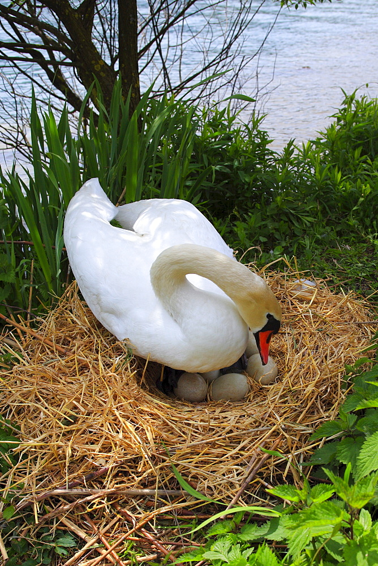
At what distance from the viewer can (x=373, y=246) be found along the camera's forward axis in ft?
11.9

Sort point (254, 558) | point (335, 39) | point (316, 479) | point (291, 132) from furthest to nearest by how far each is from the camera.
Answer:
point (335, 39), point (291, 132), point (316, 479), point (254, 558)

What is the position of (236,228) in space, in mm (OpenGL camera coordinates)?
(334, 386, -3621)

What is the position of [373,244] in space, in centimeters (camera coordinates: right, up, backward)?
(131, 27, -364)

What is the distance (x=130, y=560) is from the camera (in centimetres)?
181

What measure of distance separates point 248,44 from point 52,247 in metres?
6.84

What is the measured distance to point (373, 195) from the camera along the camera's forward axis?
12.4 feet

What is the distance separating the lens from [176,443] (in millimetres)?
2080

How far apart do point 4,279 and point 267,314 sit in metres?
1.42

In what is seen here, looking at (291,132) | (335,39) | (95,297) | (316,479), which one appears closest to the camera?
(316,479)

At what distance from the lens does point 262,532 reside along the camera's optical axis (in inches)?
67.1

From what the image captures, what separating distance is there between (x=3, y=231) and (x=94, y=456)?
4.85ft

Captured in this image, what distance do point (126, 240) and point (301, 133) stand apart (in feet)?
14.0

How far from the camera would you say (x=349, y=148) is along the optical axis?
4.34 meters

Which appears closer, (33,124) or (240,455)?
(240,455)

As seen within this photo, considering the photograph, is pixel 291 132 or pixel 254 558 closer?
pixel 254 558

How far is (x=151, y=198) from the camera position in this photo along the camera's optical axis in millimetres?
3398

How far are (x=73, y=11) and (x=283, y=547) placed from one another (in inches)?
146

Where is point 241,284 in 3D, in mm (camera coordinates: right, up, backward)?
(219, -8, -2121)

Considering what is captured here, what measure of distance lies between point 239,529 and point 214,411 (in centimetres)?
55

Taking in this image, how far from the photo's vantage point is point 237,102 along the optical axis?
17.5 feet

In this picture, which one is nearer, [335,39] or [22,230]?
[22,230]

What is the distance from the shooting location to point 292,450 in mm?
2025
